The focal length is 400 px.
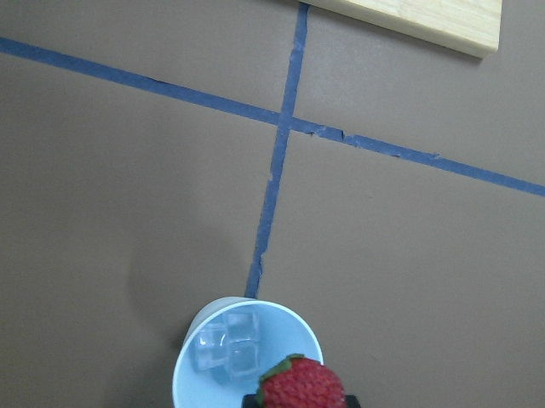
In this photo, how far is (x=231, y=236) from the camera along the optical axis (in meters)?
0.28

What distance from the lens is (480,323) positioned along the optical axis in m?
0.33

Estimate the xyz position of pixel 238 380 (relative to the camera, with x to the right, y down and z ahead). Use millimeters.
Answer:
(-23, 117, 265)

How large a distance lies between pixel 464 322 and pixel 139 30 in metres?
0.34

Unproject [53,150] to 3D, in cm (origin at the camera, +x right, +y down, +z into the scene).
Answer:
(-14.3, -3.6, 25.8)

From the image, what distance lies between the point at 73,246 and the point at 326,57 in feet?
0.76

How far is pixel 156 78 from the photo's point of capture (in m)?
0.28

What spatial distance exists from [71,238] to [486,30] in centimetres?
36.7

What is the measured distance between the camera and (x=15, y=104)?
0.833 feet

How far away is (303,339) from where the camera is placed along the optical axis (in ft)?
0.72

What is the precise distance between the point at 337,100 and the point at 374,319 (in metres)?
0.17

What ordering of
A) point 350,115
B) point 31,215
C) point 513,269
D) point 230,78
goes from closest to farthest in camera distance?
point 31,215
point 230,78
point 350,115
point 513,269

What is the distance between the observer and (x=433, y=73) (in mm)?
337

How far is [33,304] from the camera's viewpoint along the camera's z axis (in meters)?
0.25

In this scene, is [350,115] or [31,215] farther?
[350,115]

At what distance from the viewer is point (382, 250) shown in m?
0.31

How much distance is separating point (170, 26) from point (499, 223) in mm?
312

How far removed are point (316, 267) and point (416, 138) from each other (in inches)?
5.40

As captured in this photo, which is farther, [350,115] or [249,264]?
[350,115]

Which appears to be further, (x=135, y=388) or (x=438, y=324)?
(x=438, y=324)

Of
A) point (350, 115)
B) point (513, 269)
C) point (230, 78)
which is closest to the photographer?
point (230, 78)

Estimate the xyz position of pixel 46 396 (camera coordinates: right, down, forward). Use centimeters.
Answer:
(-14.2, 12.0, 24.7)

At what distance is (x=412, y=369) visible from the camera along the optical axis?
314mm
